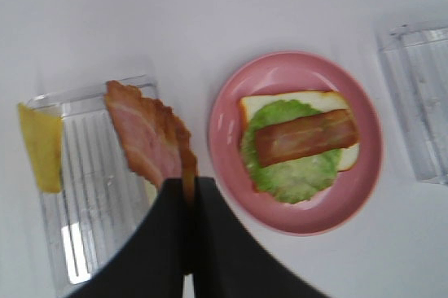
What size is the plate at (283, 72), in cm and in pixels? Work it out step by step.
True size ≈ 20.7 cm
Opposite edges: (231, 76), (361, 206)
Apparent size = √((361 - 231)² + (206 - 76)²) = 184 px
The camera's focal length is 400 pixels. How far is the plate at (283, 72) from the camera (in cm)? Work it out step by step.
Depth = focal length · true size / apparent size = 400 · 20.7 / 184 = 45.0 cm
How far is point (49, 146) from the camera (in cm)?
42.3
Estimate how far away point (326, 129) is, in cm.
46.2
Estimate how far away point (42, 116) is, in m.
0.422
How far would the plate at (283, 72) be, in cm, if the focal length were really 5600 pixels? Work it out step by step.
Depth = focal length · true size / apparent size = 5600 · 20.7 / 184 = 630.0 cm
